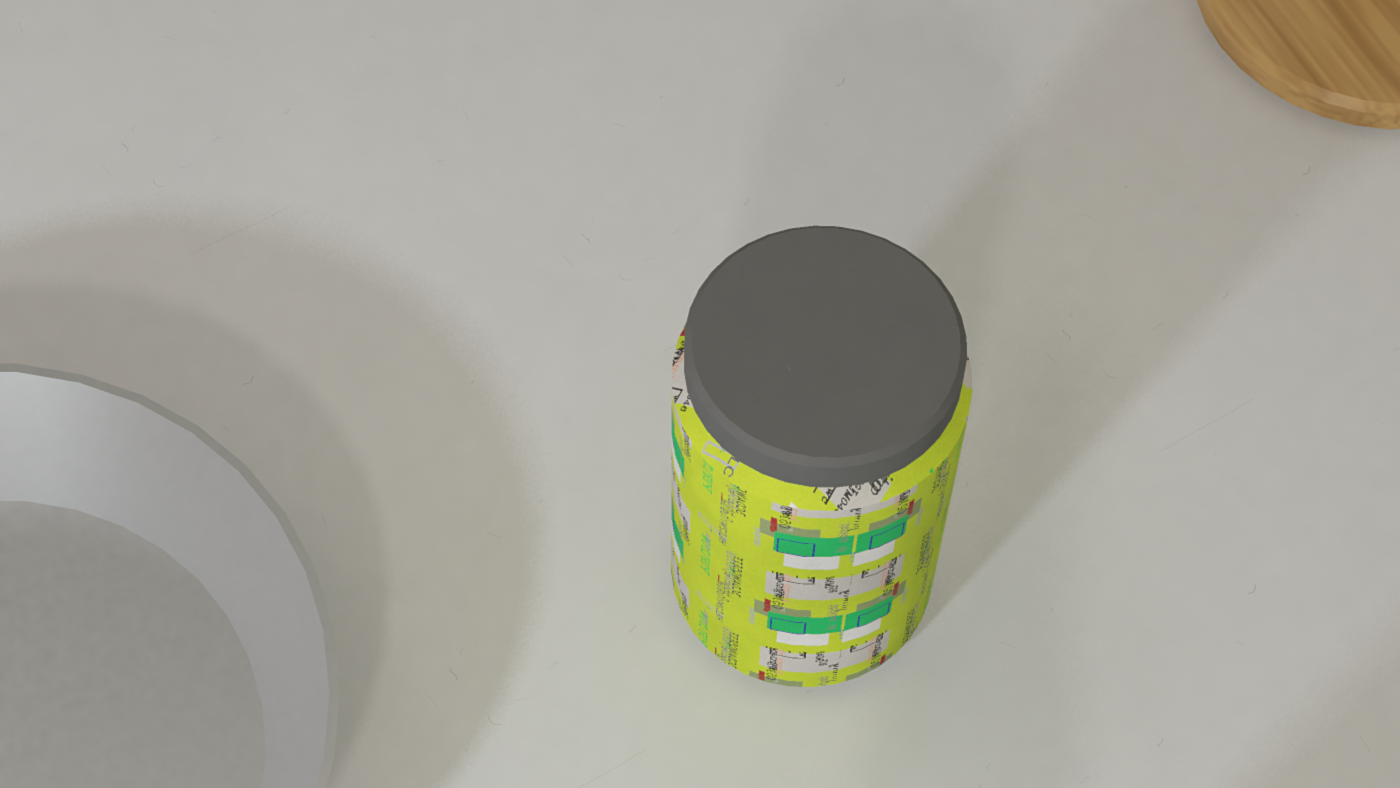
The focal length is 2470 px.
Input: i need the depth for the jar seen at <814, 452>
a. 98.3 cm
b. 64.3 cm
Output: b
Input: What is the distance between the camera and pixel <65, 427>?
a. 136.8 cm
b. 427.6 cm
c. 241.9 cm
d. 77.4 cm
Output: d
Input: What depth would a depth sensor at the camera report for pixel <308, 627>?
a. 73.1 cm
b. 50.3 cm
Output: a
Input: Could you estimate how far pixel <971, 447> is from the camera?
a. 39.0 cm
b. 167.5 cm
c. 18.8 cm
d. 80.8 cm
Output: d
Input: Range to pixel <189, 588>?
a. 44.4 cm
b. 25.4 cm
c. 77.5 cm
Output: c
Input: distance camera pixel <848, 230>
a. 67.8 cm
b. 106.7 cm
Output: a
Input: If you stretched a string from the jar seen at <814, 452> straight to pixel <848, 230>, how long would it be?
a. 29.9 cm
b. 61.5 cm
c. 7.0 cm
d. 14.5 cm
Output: c
